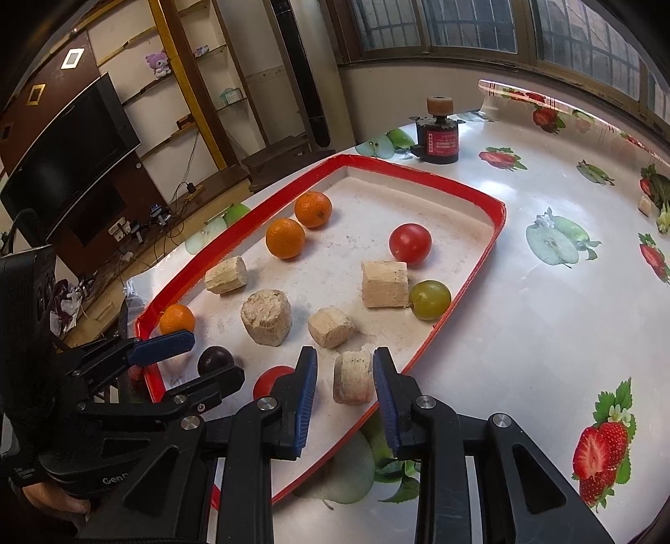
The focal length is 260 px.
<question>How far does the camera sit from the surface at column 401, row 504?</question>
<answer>3.9 inches</answer>
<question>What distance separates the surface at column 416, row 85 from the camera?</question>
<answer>46.1 inches</answer>
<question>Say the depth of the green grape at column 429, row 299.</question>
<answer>6.0 inches</answer>
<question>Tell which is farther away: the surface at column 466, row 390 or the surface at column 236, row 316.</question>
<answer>the surface at column 236, row 316</answer>
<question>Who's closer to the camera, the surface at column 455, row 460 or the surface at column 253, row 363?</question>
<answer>the surface at column 455, row 460</answer>
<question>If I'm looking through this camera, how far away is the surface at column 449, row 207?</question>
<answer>8.9 inches</answer>
